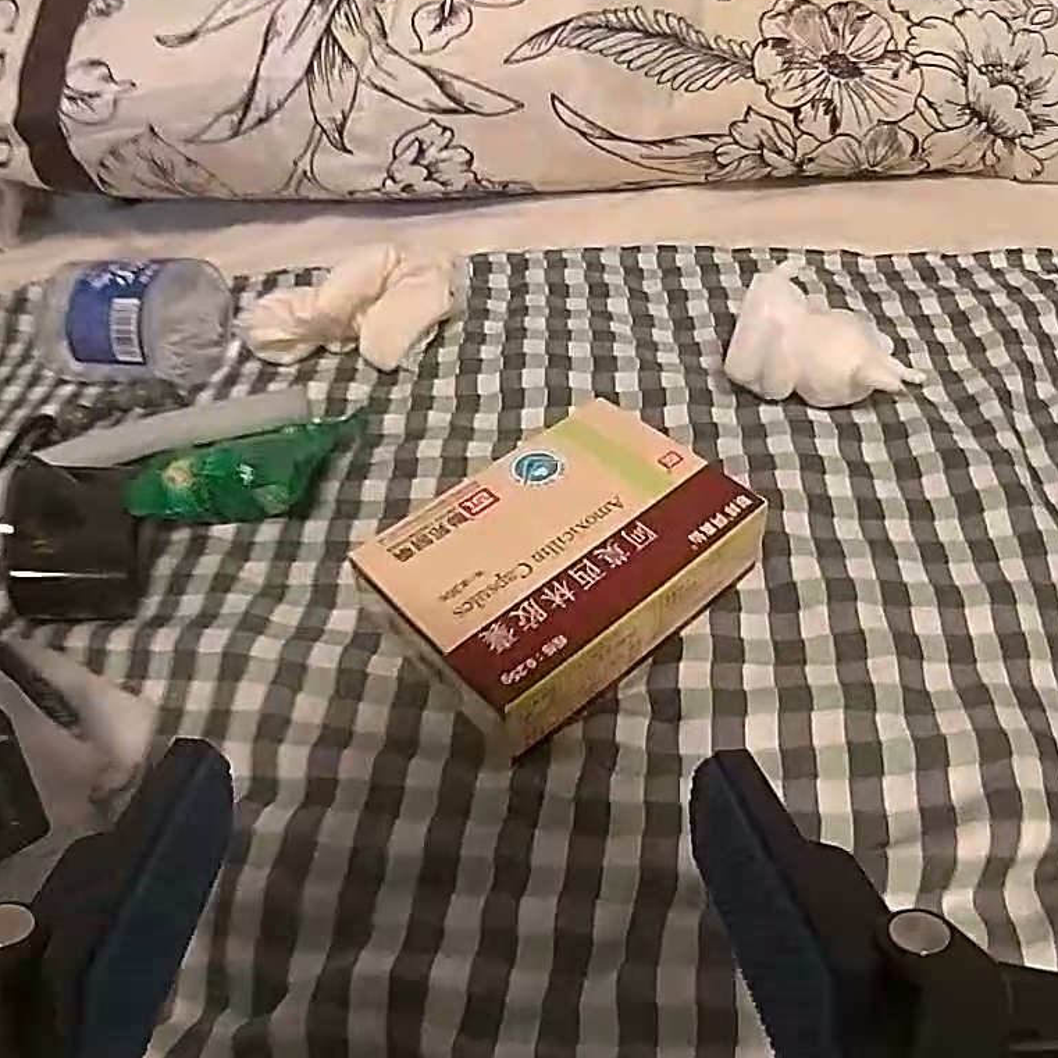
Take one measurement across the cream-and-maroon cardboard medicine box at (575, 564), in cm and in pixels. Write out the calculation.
Real size ≈ 7.7 cm
Edges: (492, 463), (649, 654)
Size in pixels = √((649 - 492)² + (654 - 463)²) = 247 px
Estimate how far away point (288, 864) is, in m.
0.214
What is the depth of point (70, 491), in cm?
29.1
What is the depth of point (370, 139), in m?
0.433
